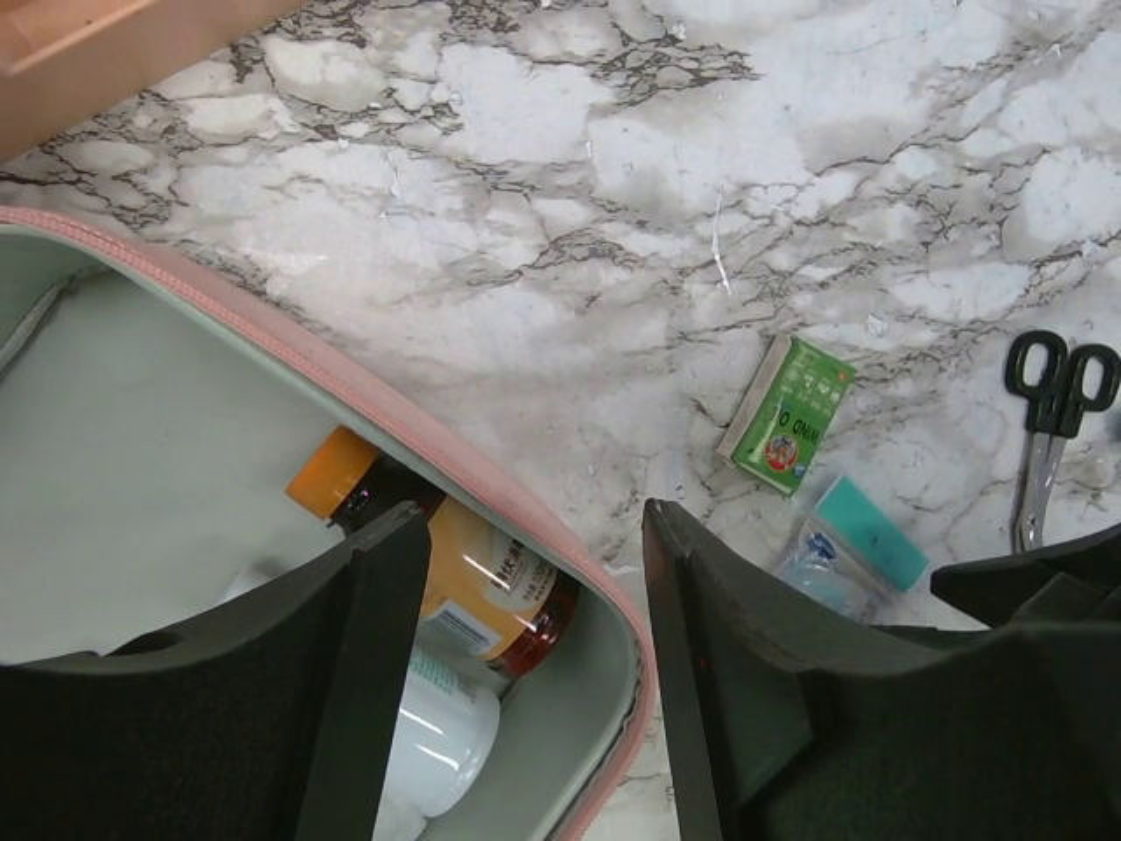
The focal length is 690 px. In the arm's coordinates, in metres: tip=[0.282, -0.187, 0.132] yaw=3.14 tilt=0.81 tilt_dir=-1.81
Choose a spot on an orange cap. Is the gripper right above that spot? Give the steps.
Orange cap: at (344, 456)
Going straight down, the gripper lands at: (509, 490)
Error right in the picture: about -0.044 m
Error up in the picture: about 0.005 m
Picture right, in the arm's axes = (cos(yaw), sin(yaw)) = (cos(3.14), sin(3.14)) = (-1.000, 0.002)
Picture up, in the arm's axes = (-sin(yaw), cos(yaw)) = (-0.002, -1.000)
Move = error right * picture right + error up * picture up = -0.044 * (-1.000, 0.002) + 0.005 * (-0.002, -1.000) = (0.044, -0.005) m
Target = tip + move = (0.282, -0.187) + (0.044, -0.005) = (0.326, -0.192) m
Distance to move = sqrt(0.044^2 + (-0.005)^2) = 0.044 m
Lined up (within 0.02 m)? 0.044 >= 0.02, so no
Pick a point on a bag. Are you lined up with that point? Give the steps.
Bag: at (165, 402)
Going straight down, the gripper lands at: (509, 490)
Error right in the picture: about -0.103 m
Error up in the picture: about 0.022 m
Picture right, in the arm's axes = (cos(yaw), sin(yaw)) = (cos(3.14), sin(3.14)) = (-1.000, 0.002)
Picture up, in the arm's axes = (-sin(yaw), cos(yaw)) = (-0.002, -1.000)
Move = error right * picture right + error up * picture up = -0.103 * (-1.000, 0.002) + 0.022 * (-0.002, -1.000) = (0.103, -0.022) m
Target = tip + move = (0.282, -0.187) + (0.103, -0.022) = (0.385, -0.209) m
Distance to move = sqrt(0.103^2 + (-0.022)^2) = 0.105 m
Lined up (within 0.02 m)? 0.105 >= 0.02, so no
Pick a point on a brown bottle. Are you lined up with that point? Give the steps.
Brown bottle: at (496, 596)
Going straight down, the gripper lands at: (509, 490)
Error right in the picture: about 0.001 m
Error up in the picture: about -0.041 m
Picture right, in the arm's axes = (cos(yaw), sin(yaw)) = (cos(3.14), sin(3.14)) = (-1.000, 0.002)
Picture up, in the arm's axes = (-sin(yaw), cos(yaw)) = (-0.002, -1.000)
Move = error right * picture right + error up * picture up = 0.001 * (-1.000, 0.002) + (-0.041) * (-0.002, -1.000) = (-0.001, 0.041) m
Target = tip + move = (0.282, -0.187) + (-0.001, 0.041) = (0.281, -0.146) m
Distance to move = sqrt((-0.001)^2 + 0.041^2) = 0.041 m
Lined up (within 0.02 m)? 0.041 >= 0.02, so no
